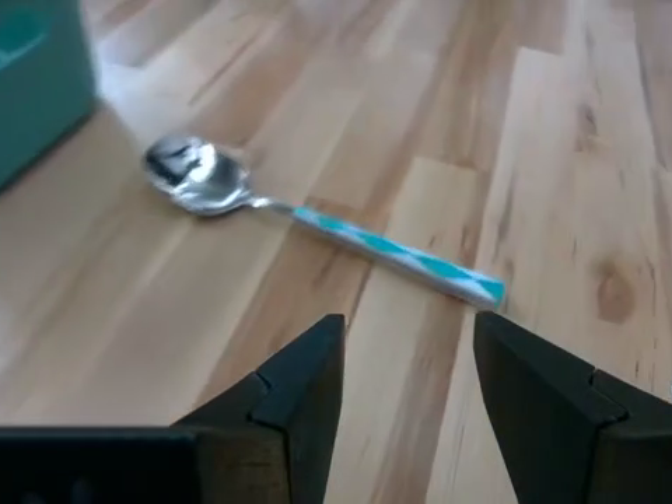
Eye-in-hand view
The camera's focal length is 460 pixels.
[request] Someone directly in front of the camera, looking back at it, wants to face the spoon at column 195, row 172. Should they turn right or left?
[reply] right
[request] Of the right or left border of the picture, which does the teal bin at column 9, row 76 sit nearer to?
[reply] left
